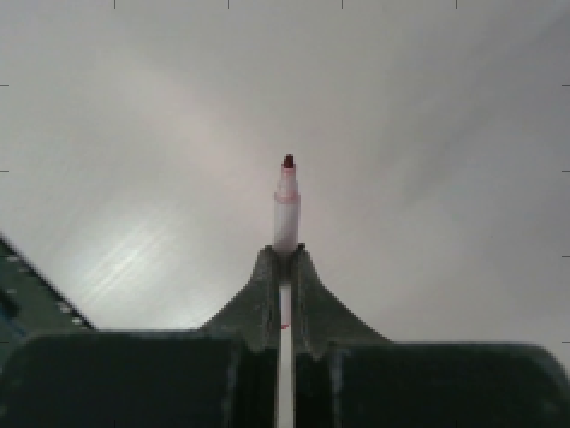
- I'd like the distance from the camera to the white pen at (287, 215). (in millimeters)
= 125
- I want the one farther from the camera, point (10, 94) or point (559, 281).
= point (10, 94)
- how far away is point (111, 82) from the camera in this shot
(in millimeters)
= 215
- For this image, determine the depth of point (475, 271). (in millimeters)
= 201
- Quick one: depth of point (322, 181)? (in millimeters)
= 205
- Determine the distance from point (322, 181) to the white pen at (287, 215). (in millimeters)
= 84
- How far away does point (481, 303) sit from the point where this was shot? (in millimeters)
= 207
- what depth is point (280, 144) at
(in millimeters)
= 203
